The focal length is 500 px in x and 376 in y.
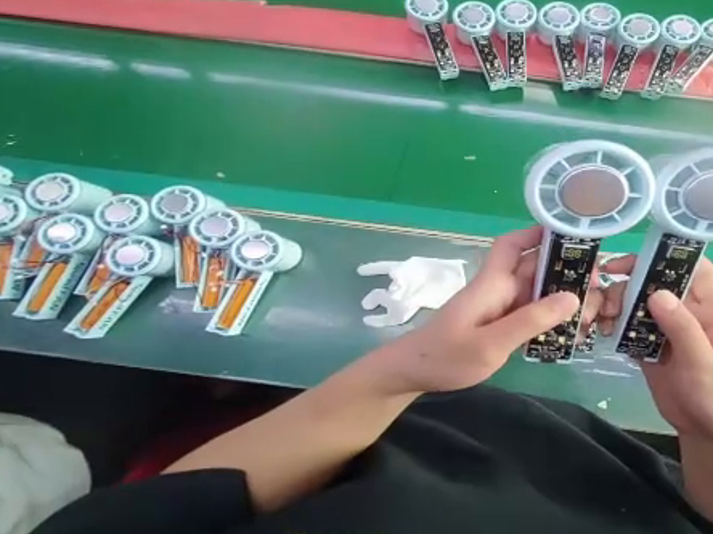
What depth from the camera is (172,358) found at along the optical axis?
69.4cm

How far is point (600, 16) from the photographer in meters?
0.601

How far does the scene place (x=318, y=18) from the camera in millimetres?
762

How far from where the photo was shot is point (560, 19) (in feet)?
1.992

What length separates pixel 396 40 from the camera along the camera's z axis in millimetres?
702

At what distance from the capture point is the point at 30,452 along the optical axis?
86.0cm

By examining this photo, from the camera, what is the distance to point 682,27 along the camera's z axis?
563 millimetres
